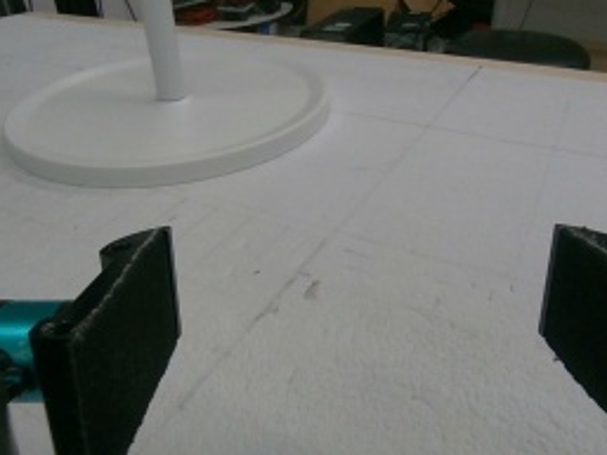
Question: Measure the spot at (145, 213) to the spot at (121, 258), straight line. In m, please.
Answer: 0.168 m

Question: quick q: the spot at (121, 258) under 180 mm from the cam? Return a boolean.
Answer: true

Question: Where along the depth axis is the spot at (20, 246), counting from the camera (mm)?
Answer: 227 mm

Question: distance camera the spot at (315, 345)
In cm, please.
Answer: 17.3 cm

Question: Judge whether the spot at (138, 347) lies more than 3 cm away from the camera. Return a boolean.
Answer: true

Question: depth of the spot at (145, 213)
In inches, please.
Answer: 9.7 in

